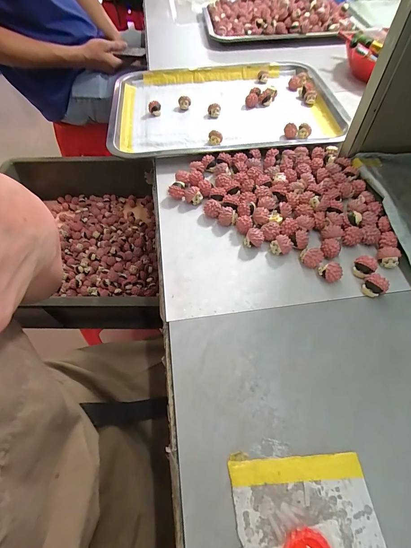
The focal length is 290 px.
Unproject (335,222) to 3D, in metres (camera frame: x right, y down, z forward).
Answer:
(0.142, -0.056, 0.313)

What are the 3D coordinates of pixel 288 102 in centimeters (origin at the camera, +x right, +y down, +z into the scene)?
(14.5, -30.0, 50.5)

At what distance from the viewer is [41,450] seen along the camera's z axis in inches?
7.92

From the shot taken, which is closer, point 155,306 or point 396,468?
point 396,468

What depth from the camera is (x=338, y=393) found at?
0.226 m

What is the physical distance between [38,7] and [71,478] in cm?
107.0

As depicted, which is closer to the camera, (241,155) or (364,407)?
(364,407)

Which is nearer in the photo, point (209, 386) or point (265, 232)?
point (209, 386)

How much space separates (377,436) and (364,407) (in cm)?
2.0

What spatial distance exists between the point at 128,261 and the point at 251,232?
1.284 ft

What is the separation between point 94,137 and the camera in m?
0.985

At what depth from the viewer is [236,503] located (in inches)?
7.49

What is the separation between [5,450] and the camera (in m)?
0.168

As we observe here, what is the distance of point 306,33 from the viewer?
0.670 metres

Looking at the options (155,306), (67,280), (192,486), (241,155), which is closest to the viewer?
(192,486)

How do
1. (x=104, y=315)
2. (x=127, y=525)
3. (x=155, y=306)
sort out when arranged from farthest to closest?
(x=104, y=315)
(x=155, y=306)
(x=127, y=525)

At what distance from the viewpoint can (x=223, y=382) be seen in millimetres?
235

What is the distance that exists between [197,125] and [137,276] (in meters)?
0.313

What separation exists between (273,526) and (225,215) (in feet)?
0.876

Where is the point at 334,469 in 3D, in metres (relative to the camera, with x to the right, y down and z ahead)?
(0.089, 0.135, 0.198)

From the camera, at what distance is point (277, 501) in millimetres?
190

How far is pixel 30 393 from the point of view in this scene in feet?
0.627

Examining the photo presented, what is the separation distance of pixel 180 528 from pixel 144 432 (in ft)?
0.566
